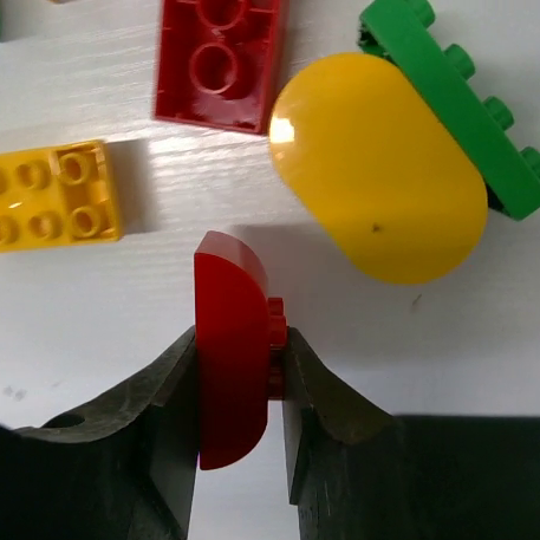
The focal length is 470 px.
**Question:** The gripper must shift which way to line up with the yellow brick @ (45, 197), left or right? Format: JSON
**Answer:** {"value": "left"}

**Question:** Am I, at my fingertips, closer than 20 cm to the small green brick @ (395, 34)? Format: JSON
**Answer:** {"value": true}

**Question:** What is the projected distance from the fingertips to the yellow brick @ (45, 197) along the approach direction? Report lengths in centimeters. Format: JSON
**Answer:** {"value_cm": 3.2}

